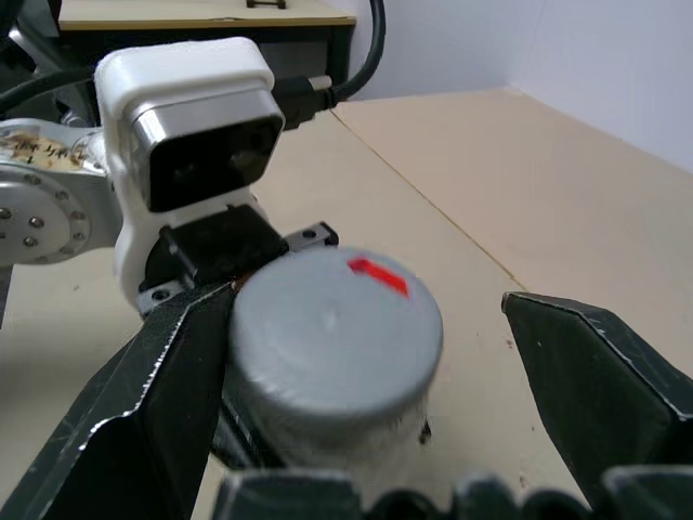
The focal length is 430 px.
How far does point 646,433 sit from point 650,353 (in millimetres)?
12

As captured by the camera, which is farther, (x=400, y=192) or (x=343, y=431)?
(x=400, y=192)

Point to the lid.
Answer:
(335, 330)

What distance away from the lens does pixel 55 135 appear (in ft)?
0.59

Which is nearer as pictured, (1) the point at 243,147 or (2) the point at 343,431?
(2) the point at 343,431

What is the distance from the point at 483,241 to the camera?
425mm

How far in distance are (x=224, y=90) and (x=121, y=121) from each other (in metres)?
0.03

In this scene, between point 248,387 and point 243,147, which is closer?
point 248,387

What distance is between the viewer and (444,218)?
0.45 meters

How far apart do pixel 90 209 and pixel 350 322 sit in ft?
0.49

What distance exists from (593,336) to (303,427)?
0.05 m

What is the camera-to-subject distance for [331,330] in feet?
0.30

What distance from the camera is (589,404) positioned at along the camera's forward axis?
71 mm

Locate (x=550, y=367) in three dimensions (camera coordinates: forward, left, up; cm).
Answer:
(8.2, -4.1, -2.2)

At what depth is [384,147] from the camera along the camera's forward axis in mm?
584

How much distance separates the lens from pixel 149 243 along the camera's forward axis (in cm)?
15.0

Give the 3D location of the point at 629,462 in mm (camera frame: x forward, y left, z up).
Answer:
(63, -43, -31)

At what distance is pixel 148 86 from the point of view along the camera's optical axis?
0.11 metres
